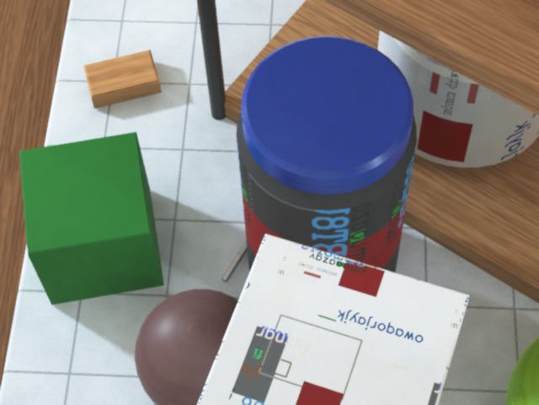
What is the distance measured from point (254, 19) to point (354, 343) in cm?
31.7

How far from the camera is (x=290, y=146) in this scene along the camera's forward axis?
40.1 centimetres

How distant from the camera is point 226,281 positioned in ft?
1.736

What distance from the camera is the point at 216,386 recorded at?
32.2 centimetres

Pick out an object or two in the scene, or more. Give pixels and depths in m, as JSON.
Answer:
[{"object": "ball", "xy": [182, 344], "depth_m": 0.456}, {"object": "cube", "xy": [90, 218], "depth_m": 0.489}]

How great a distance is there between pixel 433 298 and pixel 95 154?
219mm

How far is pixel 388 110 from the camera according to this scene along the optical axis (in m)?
0.408

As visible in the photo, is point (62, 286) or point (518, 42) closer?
point (518, 42)

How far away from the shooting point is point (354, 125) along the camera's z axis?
40.5cm

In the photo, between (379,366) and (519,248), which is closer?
(379,366)

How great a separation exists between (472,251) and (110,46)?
0.737ft

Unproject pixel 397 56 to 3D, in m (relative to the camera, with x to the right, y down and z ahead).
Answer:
(0.057, -0.065, 0.497)

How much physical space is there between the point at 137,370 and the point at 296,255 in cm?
15.7

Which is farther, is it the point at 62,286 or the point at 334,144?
the point at 62,286

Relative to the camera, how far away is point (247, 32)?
23.80 inches

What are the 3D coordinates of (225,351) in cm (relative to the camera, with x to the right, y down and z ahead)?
(-1.3, 4.4, 32.7)

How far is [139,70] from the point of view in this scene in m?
0.580

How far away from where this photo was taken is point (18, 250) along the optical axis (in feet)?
4.057
